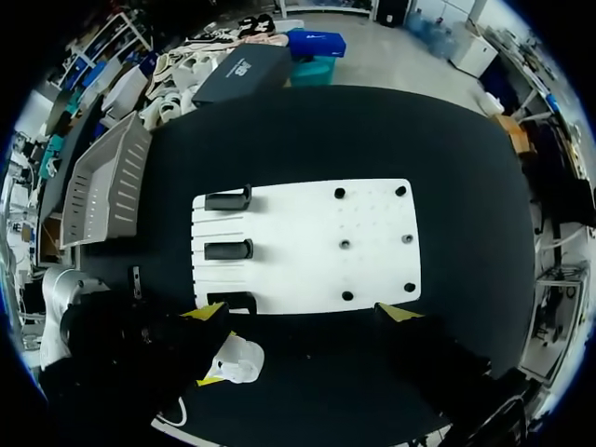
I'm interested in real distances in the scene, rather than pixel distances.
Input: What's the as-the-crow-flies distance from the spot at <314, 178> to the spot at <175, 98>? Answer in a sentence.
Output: The distance of the spot at <314, 178> from the spot at <175, 98> is about 0.742 meters.
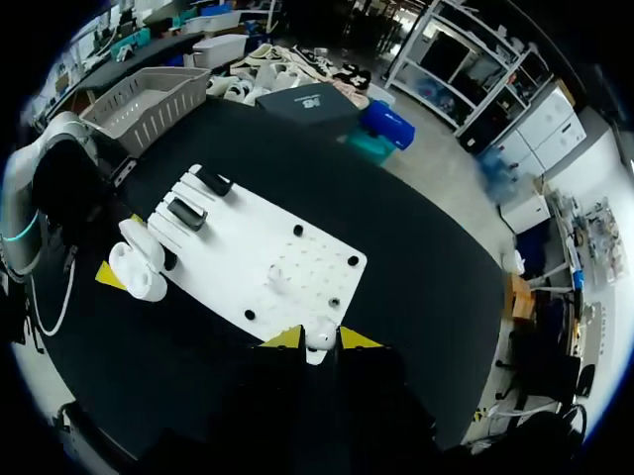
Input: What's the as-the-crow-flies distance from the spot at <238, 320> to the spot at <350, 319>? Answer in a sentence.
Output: The distance of the spot at <238, 320> from the spot at <350, 319> is about 0.137 meters.
